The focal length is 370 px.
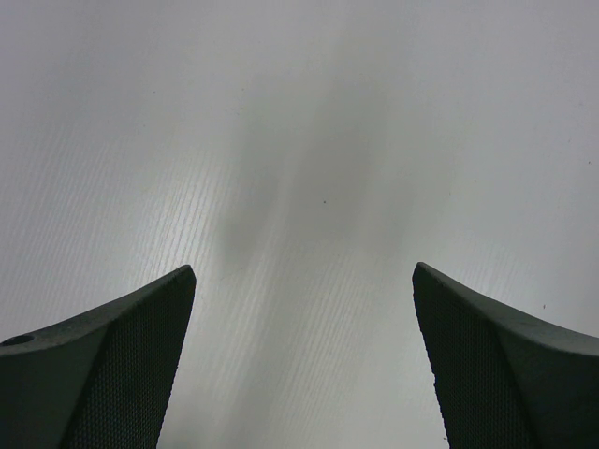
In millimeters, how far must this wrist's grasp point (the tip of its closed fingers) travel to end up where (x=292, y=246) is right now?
140

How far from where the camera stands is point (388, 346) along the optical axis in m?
0.308

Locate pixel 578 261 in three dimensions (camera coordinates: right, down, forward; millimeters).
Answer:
(252, 32, 333)

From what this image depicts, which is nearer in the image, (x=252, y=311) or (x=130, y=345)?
(x=130, y=345)

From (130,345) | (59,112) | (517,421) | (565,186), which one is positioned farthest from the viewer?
(565,186)

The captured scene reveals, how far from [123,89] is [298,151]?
0.134 meters

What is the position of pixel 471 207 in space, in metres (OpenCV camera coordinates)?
(0.142, -0.016, 0.312)

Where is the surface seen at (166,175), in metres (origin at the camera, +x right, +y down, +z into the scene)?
(-0.102, -0.038, 0.270)

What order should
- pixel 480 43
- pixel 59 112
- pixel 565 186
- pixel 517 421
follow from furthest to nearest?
pixel 565 186, pixel 480 43, pixel 59 112, pixel 517 421

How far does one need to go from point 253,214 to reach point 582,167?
29.8cm

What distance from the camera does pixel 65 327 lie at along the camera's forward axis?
8.5cm

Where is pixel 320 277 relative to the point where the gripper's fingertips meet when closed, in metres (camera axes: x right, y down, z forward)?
(0.014, 0.022, 0.145)

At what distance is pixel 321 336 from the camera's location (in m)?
0.297

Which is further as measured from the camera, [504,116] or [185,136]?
[504,116]

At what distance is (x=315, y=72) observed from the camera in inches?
11.16

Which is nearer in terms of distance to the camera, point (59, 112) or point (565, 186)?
point (59, 112)

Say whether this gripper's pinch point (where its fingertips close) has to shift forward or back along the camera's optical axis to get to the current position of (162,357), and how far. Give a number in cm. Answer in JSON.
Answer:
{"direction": "back", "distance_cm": 3.4}

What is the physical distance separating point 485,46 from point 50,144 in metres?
0.348

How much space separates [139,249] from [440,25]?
0.297 m

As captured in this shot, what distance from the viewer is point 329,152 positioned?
0.289m

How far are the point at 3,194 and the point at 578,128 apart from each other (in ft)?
1.530

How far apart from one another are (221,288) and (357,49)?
0.708ft

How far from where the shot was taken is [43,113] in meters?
0.255

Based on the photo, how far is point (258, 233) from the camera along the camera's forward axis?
0.284 metres

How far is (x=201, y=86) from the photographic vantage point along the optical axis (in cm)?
27.0

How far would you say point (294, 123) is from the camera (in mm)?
283

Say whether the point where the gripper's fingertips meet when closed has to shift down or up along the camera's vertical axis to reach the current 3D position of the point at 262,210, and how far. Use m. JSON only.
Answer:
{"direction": "up", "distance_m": 0.030}
